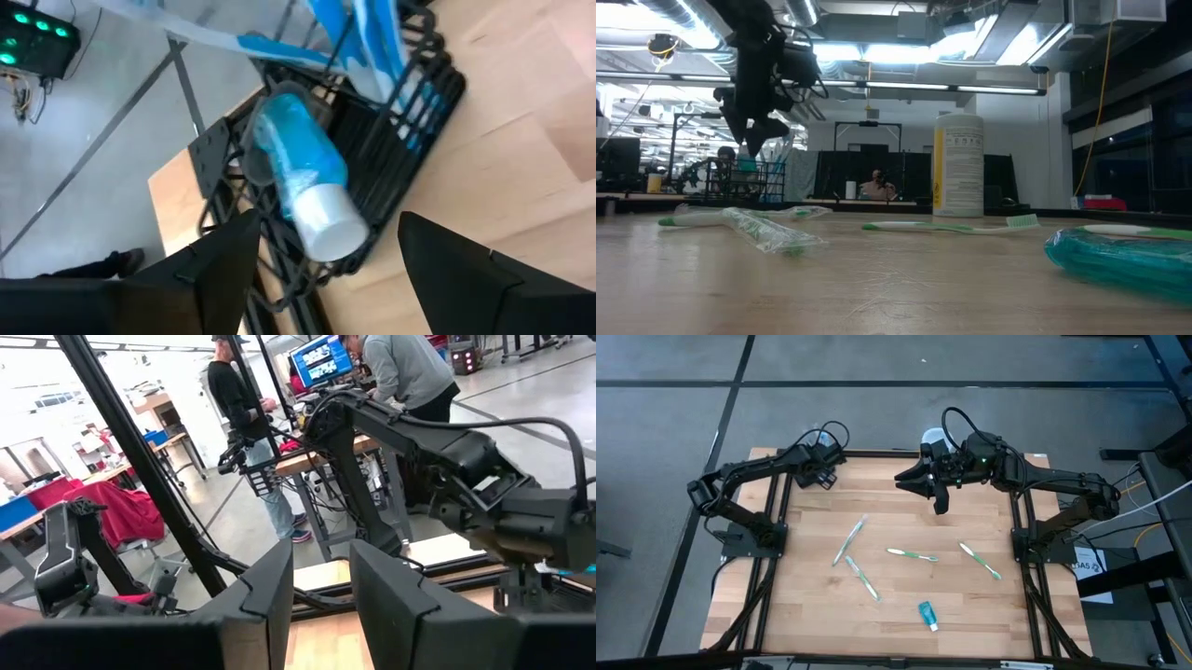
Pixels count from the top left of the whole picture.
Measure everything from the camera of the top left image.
Q: how far do I still have to push forward to be even with the blue tube at (298, 177)
Give it in cm. Leave out the unit.
A: 1.9
Q: Point the gripper at the blue tube at (298, 177): going by the camera picture, up or down?
A: up
Q: Determine whether the blue tube at (298, 177) is positioned to the right of the gripper in the frame. (yes/no)
A: no
